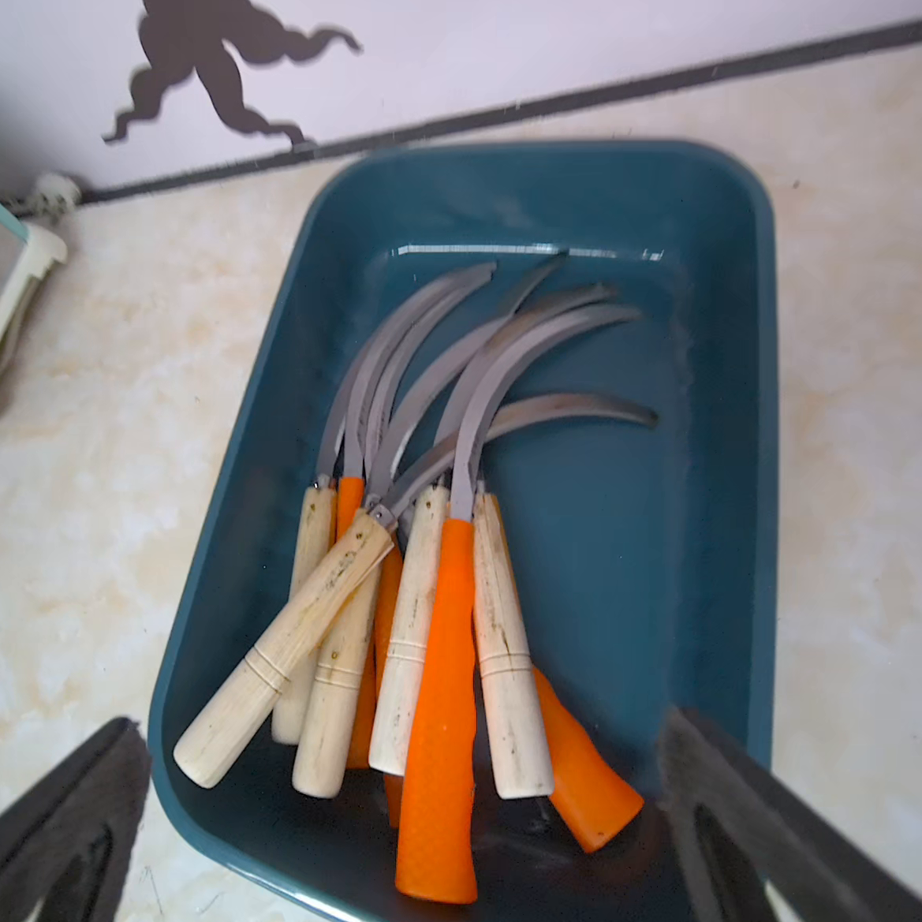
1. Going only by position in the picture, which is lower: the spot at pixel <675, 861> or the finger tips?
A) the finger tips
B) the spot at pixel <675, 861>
B
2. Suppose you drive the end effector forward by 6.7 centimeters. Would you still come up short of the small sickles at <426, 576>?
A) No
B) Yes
B
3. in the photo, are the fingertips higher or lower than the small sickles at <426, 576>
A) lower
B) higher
A
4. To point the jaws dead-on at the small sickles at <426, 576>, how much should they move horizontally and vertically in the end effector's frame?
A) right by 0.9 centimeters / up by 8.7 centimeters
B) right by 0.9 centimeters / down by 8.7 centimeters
B
